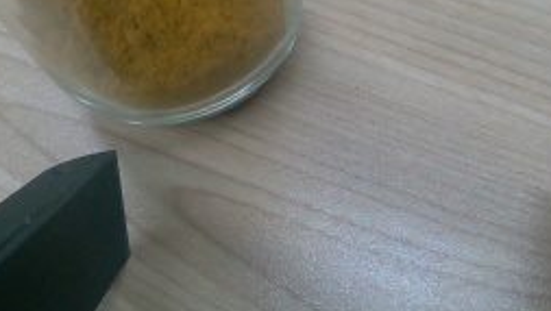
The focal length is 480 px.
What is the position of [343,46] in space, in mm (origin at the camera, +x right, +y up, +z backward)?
(11, 18, -77)

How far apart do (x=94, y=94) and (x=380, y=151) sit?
0.129 feet

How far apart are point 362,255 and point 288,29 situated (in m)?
0.034

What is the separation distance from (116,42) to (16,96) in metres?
0.032

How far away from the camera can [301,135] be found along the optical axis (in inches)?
2.73

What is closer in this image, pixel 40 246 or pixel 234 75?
pixel 40 246

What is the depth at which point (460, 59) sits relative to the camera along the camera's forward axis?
0.074 m

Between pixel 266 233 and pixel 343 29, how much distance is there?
3.7cm

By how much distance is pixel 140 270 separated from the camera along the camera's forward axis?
0.062 meters

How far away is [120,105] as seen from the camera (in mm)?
64

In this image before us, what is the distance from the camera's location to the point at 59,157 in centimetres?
7.1

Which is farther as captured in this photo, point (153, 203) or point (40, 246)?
point (153, 203)

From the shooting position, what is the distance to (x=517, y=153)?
0.065 meters

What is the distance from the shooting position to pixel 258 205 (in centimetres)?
6.5

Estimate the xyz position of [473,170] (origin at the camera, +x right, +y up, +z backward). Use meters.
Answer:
(0.028, -0.002, -0.065)

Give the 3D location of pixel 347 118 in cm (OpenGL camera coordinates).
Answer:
(1.1, 0.6, -7.0)

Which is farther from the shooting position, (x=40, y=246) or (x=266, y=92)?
(x=266, y=92)

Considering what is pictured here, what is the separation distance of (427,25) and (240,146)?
0.125 feet

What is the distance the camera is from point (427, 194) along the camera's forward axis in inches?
2.50

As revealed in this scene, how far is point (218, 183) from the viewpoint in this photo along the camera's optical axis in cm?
6.7
